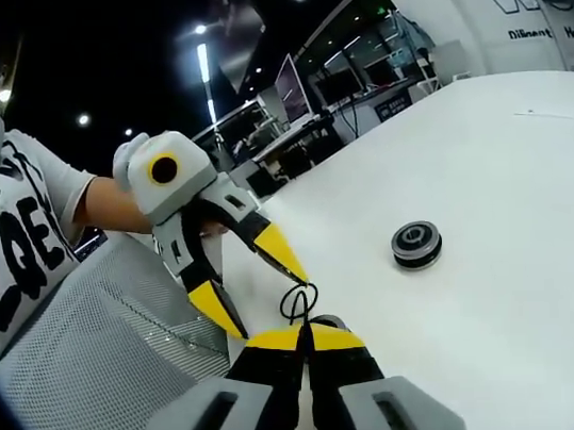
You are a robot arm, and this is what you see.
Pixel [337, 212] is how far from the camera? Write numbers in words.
Thirty-two centimetres.

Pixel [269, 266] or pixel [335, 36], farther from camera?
Pixel [335, 36].

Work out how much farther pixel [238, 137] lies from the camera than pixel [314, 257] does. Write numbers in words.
Three hundred fifty-two centimetres.

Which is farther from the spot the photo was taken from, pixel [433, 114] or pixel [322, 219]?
Pixel [433, 114].

